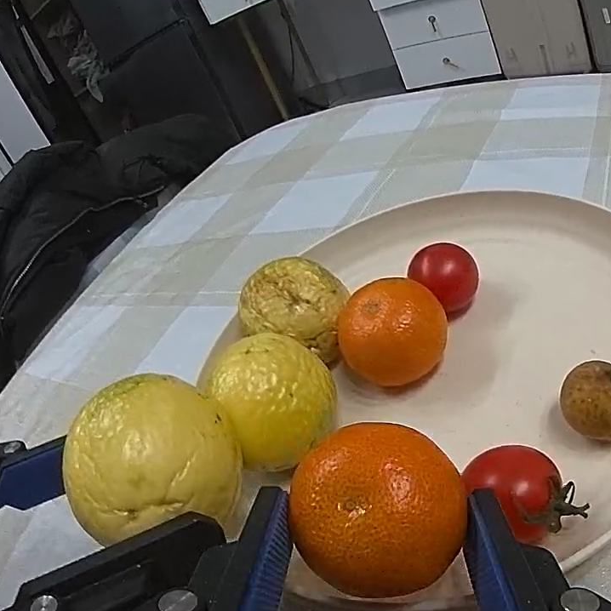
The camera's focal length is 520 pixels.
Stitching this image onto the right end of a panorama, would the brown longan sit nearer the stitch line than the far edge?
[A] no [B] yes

A

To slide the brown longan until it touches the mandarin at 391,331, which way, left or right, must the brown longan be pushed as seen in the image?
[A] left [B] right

A

